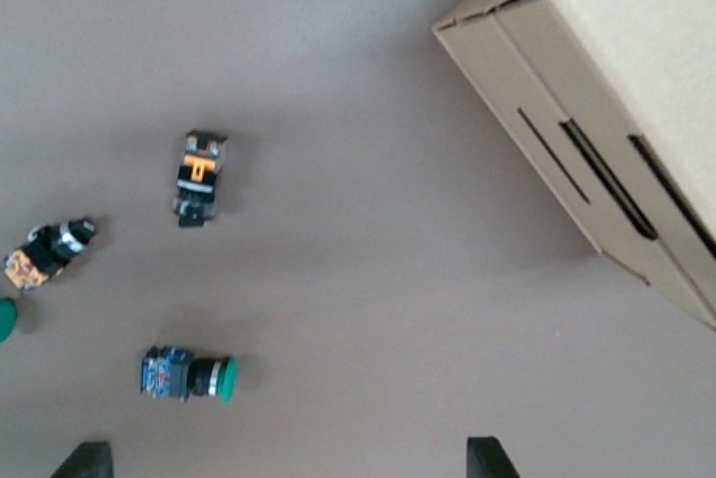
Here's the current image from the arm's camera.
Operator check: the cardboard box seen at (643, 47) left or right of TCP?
Right.
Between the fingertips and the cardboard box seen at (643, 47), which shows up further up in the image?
In the image, the cardboard box seen at (643, 47) appears further up.
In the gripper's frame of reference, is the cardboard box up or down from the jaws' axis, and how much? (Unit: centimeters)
Go 12.2 cm up.
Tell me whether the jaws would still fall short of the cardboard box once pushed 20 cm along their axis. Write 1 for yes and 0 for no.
0
